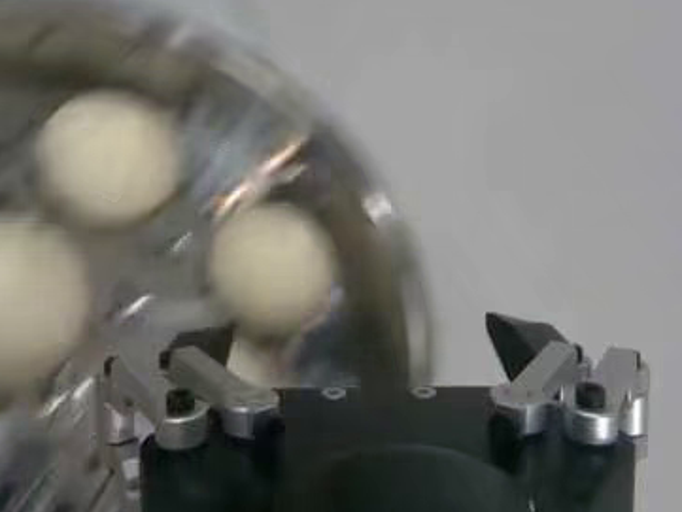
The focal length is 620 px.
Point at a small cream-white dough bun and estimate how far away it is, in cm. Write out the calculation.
Pixel: (110, 152)
Opposite edges: (36, 158), (180, 158)
Apparent size = 180 - 36 = 144 px
Physical size ~ 7.5 cm
Depth = focal length * physical size / apparent size = 620 * 7.5 / 144 = 32.3 cm
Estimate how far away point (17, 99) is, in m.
0.356
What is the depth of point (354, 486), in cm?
12.8
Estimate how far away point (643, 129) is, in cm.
44.3
